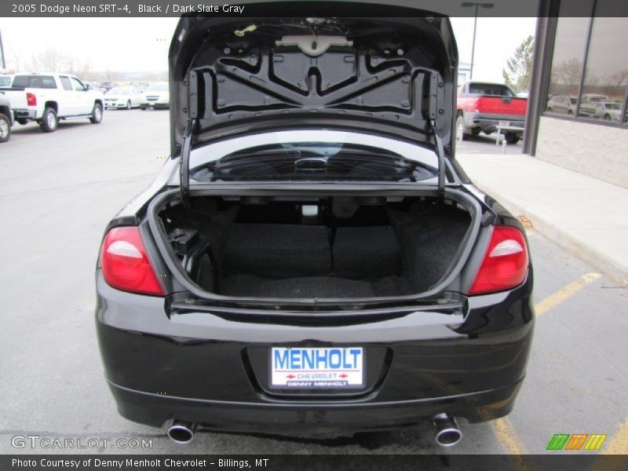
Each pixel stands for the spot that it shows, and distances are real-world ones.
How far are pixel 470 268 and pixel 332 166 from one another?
99 cm

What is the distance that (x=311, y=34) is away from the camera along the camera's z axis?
2.95m

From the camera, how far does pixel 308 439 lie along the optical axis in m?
2.47

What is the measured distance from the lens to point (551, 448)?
7.99ft

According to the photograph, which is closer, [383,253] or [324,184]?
[324,184]

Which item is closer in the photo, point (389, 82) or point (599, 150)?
point (389, 82)

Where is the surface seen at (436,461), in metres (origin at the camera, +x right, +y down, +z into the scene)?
(0.57, 1.06, 2.34)

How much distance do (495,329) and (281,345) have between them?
2.73 ft

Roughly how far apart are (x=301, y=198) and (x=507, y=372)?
137 cm

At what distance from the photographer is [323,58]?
3023mm

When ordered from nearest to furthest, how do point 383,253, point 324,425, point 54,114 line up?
point 324,425 < point 383,253 < point 54,114

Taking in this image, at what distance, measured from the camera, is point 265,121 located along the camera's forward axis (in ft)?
9.68

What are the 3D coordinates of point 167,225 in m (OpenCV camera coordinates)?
(-0.79, -0.05, 2.70)

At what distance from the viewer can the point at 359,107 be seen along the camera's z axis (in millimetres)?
3072

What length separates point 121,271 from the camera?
2.03m

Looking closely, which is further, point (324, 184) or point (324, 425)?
point (324, 184)

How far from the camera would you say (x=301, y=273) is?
3.59 m

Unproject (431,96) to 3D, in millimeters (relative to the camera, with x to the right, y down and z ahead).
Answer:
(694, -824, 2973)

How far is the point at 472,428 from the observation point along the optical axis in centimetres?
259

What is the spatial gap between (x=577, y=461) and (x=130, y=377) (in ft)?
6.74

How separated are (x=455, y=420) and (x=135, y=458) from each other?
1483 millimetres

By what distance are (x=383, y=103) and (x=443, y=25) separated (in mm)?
554

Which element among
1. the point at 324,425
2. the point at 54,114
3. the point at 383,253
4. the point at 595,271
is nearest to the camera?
the point at 324,425
